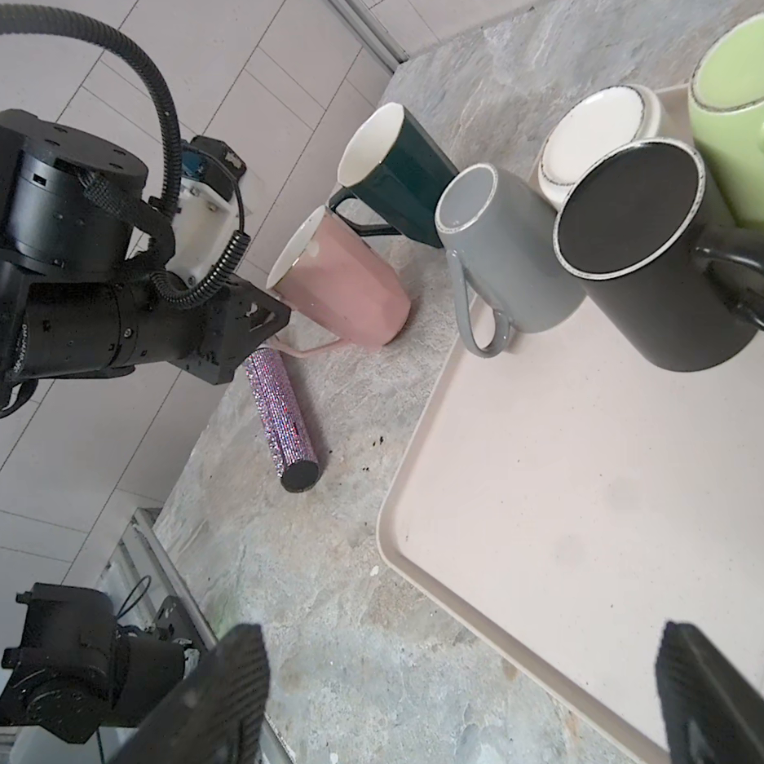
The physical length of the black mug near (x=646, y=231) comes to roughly 4.8in.
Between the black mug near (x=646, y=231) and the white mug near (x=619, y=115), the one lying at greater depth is the white mug.
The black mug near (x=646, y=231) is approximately 3.0in in width.
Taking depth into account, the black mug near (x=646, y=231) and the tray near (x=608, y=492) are 5.6in apart.
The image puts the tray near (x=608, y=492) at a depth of 12.5in.
